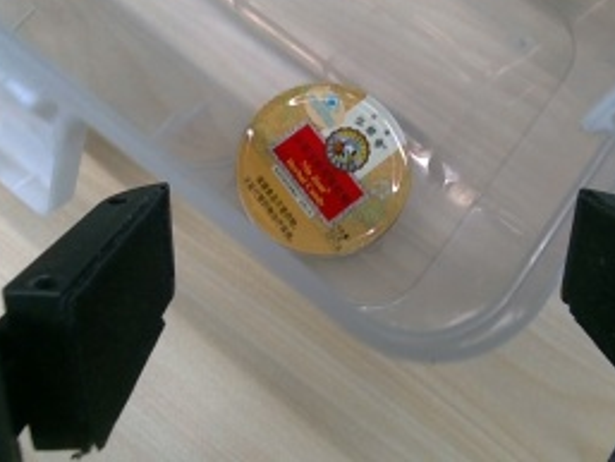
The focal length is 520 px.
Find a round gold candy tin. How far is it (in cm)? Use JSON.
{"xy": [324, 168], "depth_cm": 20.7}
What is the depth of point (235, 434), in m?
0.209
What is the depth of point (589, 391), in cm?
22.0
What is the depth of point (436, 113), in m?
0.242
